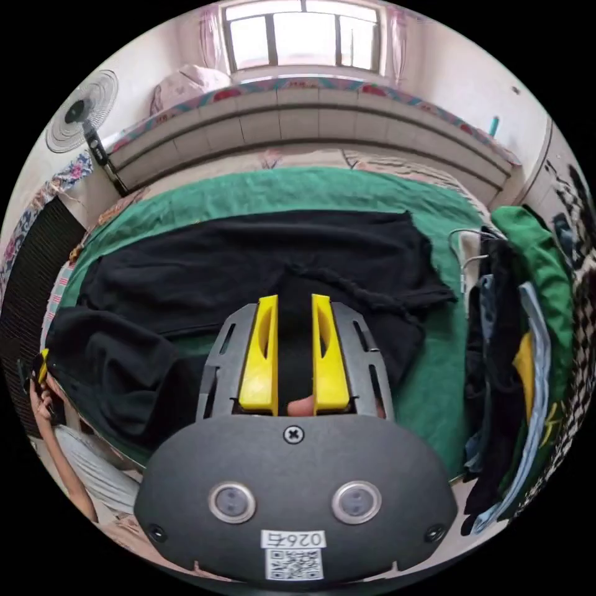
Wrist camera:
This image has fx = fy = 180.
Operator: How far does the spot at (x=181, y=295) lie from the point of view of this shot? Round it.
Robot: It's about 0.35 m away.
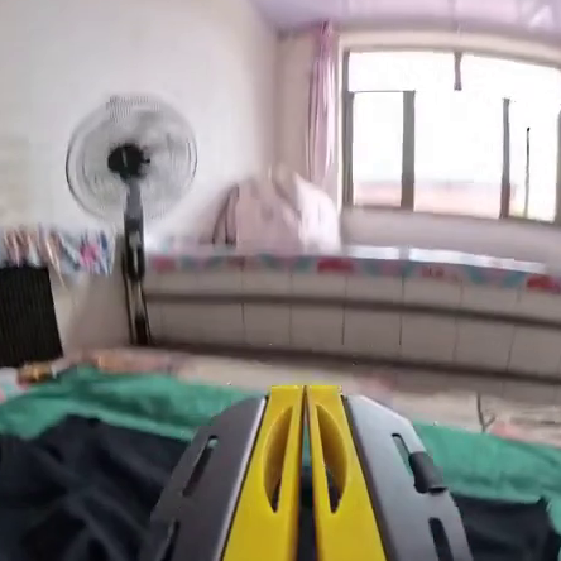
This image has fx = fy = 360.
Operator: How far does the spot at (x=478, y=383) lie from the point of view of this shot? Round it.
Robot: It's about 1.53 m away.
